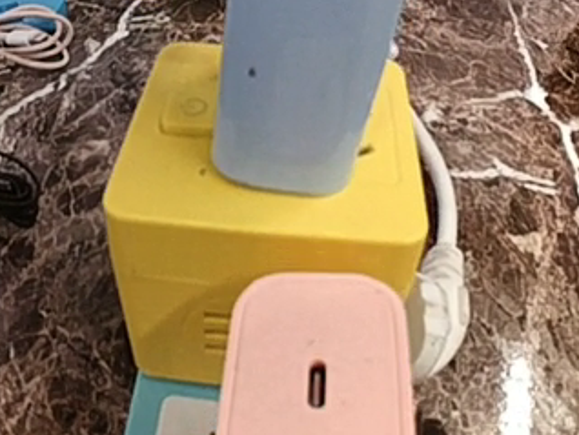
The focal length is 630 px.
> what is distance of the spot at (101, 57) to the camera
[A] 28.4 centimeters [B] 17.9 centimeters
A
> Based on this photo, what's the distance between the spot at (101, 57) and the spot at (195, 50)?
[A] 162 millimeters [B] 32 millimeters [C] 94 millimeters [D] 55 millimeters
A
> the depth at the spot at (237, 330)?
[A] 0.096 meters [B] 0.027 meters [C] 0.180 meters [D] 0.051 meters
A
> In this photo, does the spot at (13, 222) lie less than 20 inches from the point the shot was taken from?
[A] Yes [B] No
A
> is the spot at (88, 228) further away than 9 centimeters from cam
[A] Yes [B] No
A
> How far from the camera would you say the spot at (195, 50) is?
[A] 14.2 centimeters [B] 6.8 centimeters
A
